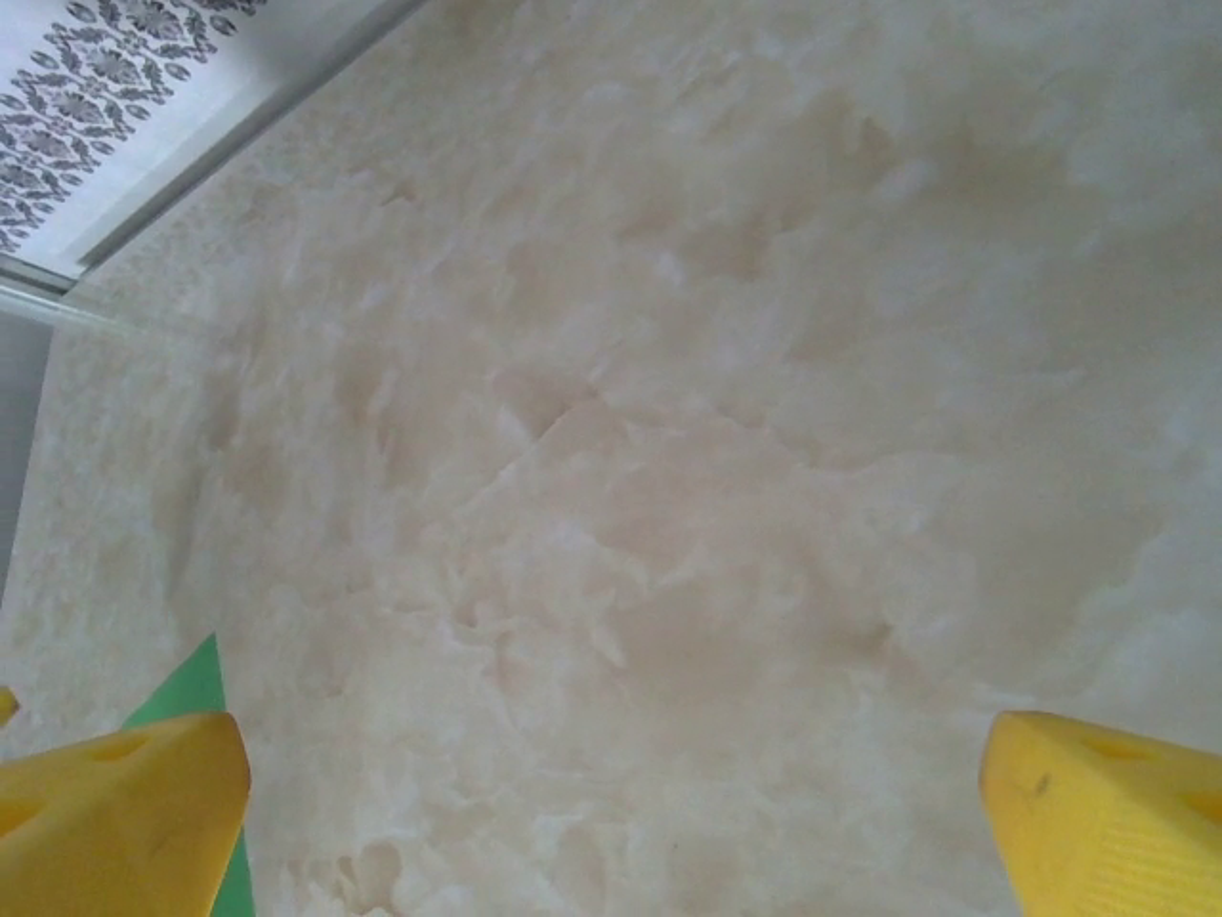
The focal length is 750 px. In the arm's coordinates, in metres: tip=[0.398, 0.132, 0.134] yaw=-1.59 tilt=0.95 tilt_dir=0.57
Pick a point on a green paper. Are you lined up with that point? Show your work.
Green paper: at (193, 688)
Where the gripper would land, going straight down: (916, 718)
Offset right in the image ≈ -0.377 m
Offset up in the image ≈ 0.009 m
Image right, in the arm's axes = (cos(yaw), sin(yaw)) = (cos(-1.59), sin(-1.59)) = (-0.019, -1.000)
Image up, in the arm's axes = (-sin(yaw), cos(yaw)) = (1.000, -0.019)
Move = offset right × image right + offset up × image up = -0.377 × (-0.019, -1.000) + 0.009 × (1.000, -0.019) = (0.016, 0.377) m
Target = tip + move = (0.398, 0.132) + (0.016, 0.377) = (0.414, 0.509) m
Distance to move = √(0.016² + 0.377²) = 0.377 m
Lined up (within 0.02 m)? 0.377 ≥ 0.02, so no
